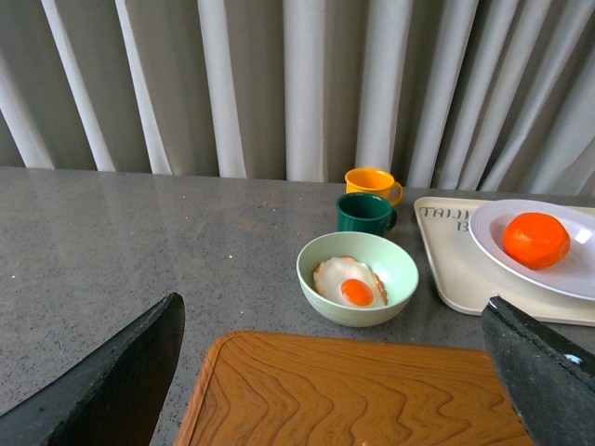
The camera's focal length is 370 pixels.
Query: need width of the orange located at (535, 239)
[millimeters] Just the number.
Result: 72
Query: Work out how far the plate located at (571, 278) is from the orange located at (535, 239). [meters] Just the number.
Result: 0.073
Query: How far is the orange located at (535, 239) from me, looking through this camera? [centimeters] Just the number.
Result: 45.3
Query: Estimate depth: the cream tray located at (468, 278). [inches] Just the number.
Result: 18.4
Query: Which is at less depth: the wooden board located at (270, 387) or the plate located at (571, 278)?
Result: wooden board
